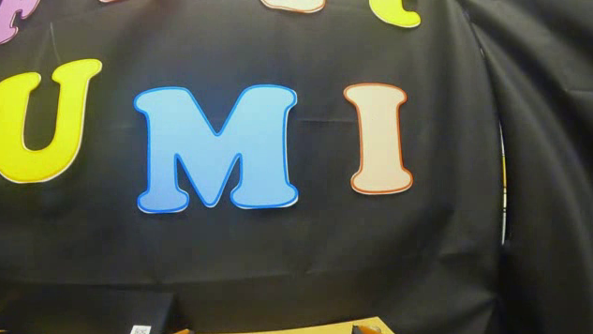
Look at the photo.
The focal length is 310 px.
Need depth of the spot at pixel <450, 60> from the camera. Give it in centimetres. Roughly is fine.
Looks like 70 centimetres.
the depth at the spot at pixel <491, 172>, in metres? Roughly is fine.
The depth is 0.70 metres.
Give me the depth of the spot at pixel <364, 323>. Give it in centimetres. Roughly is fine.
66 centimetres or so.
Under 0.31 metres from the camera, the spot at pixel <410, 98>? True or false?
False.
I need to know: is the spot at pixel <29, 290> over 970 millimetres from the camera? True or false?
False.
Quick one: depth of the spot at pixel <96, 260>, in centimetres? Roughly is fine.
Approximately 51 centimetres.
